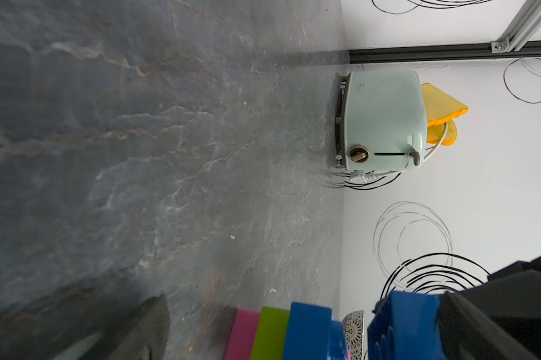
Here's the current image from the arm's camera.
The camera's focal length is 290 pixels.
### Give the horizontal offset in the image from the fingertips to the lime oblong studded brick. In inches, please. Number only. Use signs: + is left.
0.6

### vertical offset of the lime oblong studded brick from the tool axis in the gripper frame? In inches, please. Number only. Use signs: + is down.
2.3

### distance camera the lime oblong studded brick
In inches, please. Number only.
5.8

